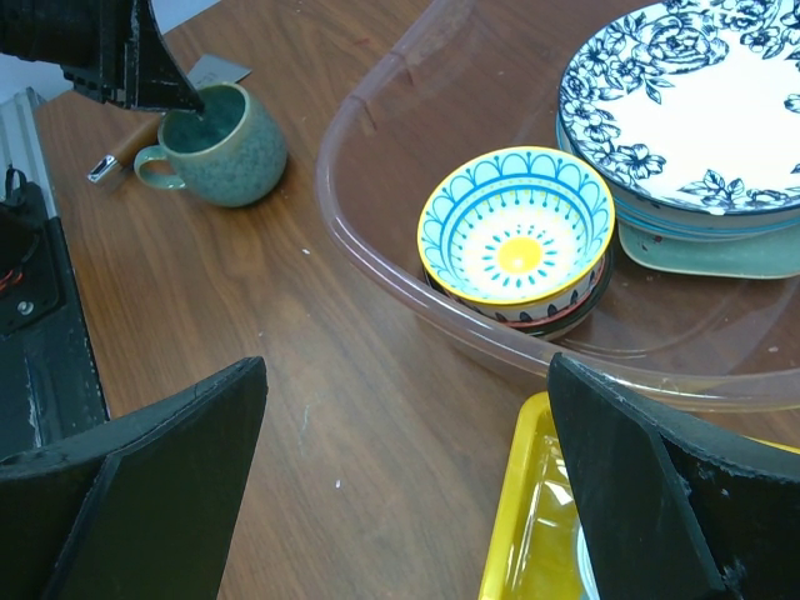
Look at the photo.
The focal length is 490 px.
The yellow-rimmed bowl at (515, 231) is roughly 122 mm across.
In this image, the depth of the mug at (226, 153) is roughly 433 mm.
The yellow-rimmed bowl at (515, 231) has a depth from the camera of 358 mm.
